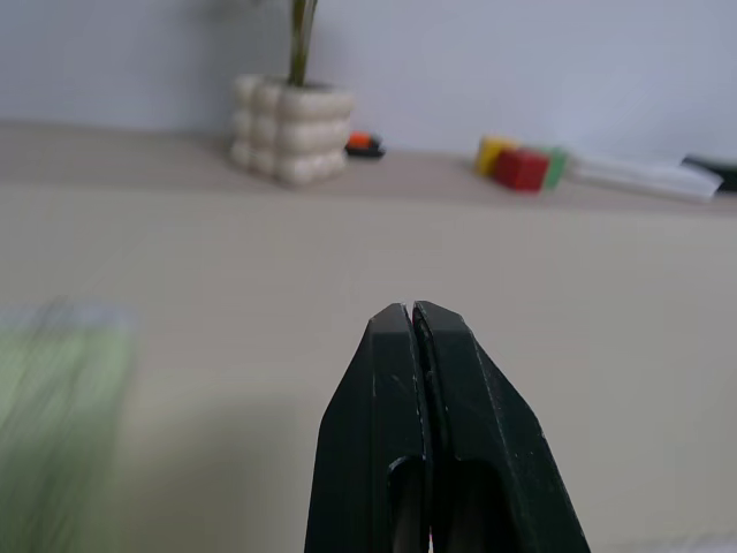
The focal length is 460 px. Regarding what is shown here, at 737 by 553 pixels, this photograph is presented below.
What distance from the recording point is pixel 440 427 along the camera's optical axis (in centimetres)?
6.2

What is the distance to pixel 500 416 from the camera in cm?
6.3

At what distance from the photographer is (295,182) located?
41.0cm

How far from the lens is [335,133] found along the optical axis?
1.415 ft

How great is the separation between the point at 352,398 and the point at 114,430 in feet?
0.343

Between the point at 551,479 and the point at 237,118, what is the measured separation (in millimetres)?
434

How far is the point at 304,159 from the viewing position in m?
0.409

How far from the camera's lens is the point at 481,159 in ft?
1.805

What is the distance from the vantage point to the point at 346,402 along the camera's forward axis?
6.8cm

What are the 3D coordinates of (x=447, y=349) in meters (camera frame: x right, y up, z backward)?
(0.013, -0.011, -0.073)

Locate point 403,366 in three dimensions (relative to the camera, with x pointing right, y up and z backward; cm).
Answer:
(0.5, -1.4, -7.1)

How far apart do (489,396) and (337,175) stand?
1.350ft

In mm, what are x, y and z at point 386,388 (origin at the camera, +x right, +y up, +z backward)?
(3, -16, -67)

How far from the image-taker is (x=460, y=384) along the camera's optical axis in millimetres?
67

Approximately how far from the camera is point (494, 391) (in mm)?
67
